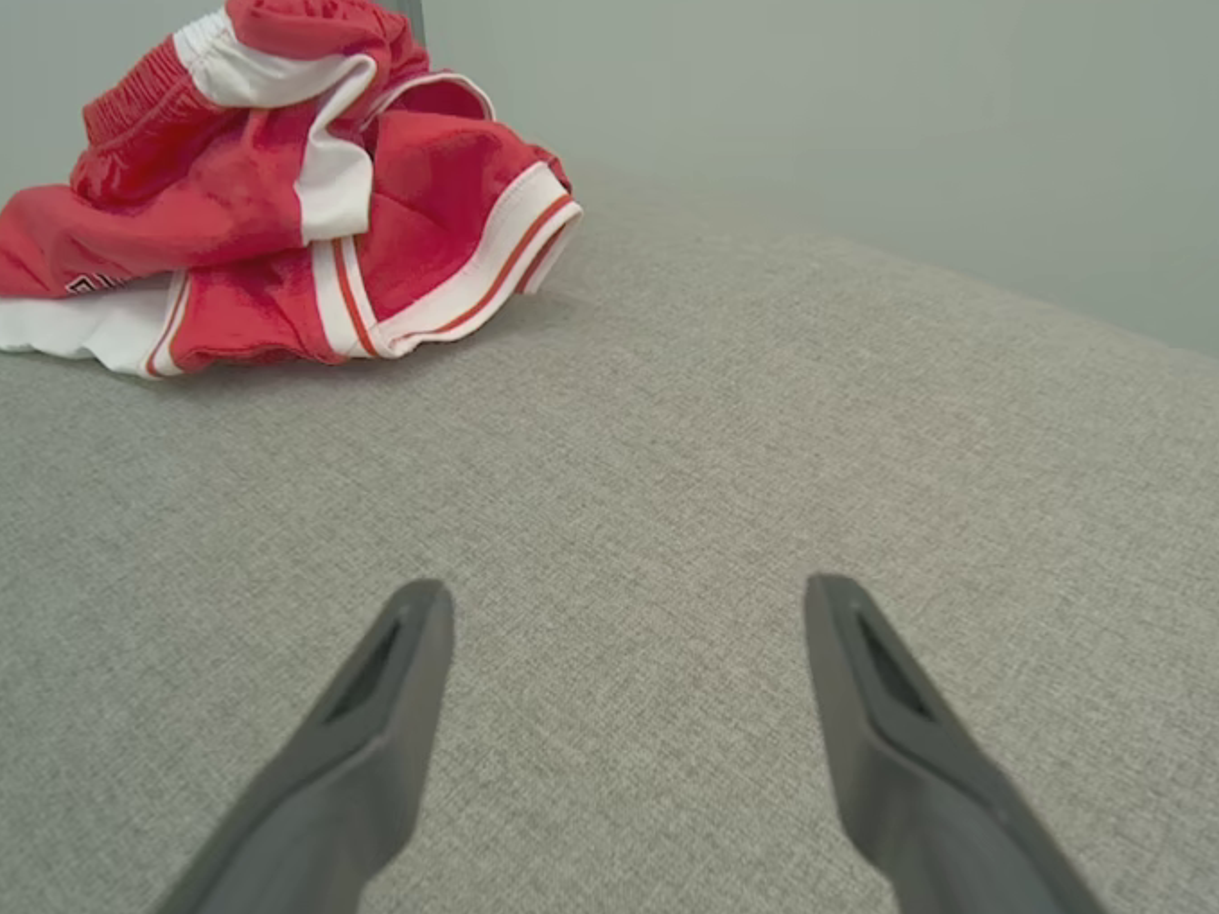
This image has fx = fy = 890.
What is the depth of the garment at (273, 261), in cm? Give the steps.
True span ≈ 13.8 cm
Edges: (98, 101), (376, 356)
Span in the image = √((376 - 98)² + (356 - 101)²) = 377 px
Distance = focal length × true span / span in the image = 890 × 13.8 / 377 = 32.6 cm
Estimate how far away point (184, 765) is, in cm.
21.0
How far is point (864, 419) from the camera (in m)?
0.294
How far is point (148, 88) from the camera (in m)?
0.300
